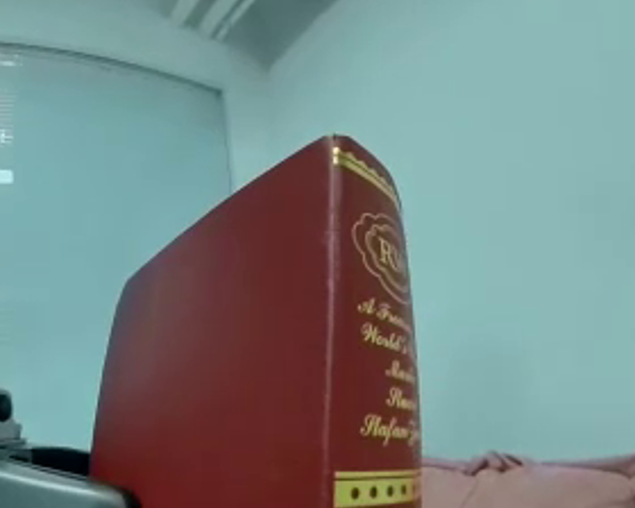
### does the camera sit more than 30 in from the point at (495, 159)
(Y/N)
Y

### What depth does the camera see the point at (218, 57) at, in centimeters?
180 cm

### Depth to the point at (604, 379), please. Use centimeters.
70 cm

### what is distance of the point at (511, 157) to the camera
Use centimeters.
98 cm

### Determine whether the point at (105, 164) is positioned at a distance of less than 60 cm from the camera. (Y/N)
N

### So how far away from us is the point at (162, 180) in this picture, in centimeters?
137 cm

